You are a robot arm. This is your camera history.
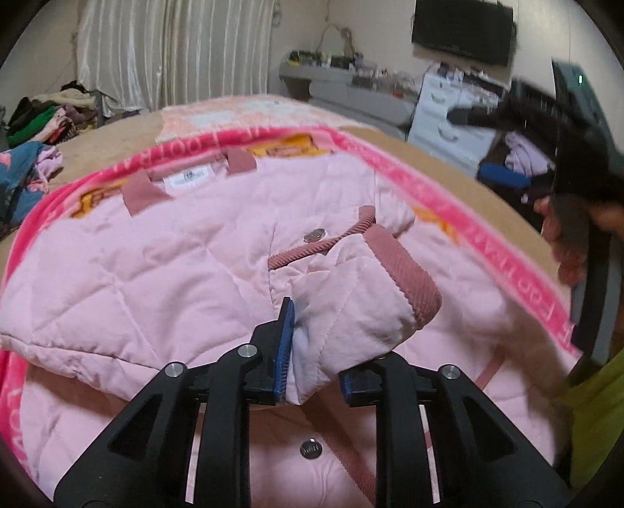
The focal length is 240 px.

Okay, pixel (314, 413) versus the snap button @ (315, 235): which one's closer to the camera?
Pixel (314, 413)
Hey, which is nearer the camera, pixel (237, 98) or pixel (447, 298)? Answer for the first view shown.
Pixel (447, 298)
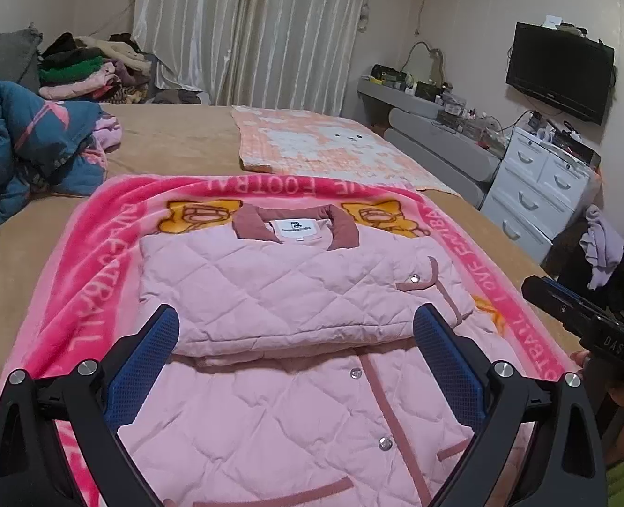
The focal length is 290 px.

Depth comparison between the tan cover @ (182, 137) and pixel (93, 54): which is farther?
Pixel (93, 54)
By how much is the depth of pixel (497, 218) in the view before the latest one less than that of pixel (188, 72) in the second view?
1.623 meters
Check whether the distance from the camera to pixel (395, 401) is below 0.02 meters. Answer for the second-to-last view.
No
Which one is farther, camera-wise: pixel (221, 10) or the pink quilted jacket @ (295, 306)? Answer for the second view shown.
Pixel (221, 10)
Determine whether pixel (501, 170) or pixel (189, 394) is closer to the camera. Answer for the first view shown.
Pixel (189, 394)
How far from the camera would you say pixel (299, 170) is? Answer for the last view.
0.837 meters
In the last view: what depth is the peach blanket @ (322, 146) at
1.096 meters
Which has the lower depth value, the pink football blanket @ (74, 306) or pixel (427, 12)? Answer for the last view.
The pink football blanket @ (74, 306)
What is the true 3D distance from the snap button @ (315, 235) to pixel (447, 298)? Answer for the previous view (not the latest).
0.150 meters
